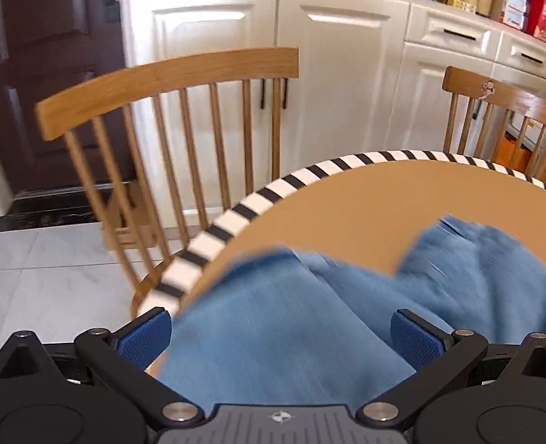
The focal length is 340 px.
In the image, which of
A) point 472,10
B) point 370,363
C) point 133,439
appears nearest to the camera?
point 133,439

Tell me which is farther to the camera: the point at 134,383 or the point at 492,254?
the point at 492,254

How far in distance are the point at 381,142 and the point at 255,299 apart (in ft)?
3.69

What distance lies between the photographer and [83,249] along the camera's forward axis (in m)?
1.38

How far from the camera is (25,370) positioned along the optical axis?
0.07 m

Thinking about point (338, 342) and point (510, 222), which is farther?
point (510, 222)

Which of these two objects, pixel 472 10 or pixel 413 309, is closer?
pixel 413 309

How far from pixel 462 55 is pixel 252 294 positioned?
4.013ft

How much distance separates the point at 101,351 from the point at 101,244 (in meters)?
1.52

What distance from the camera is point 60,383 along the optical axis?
0.198 feet

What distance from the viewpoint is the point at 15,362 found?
0.07 meters

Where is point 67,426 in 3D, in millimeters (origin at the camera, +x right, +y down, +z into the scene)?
(-40, 39, 49)

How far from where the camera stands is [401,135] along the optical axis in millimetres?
1187

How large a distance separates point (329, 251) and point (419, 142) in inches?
40.62

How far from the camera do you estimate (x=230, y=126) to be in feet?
3.67

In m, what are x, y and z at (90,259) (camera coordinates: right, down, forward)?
(-0.793, 0.159, 1.343)

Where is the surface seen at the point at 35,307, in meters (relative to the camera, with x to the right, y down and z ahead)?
(-0.982, 0.340, 1.141)

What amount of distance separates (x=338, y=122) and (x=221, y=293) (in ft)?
3.38

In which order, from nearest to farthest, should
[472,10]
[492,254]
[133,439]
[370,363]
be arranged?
[133,439] → [370,363] → [492,254] → [472,10]

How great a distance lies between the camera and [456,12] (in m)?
0.88

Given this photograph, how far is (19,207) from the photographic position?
1.50m

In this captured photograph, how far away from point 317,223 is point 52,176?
1659 mm

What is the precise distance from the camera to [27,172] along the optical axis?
1.48 metres
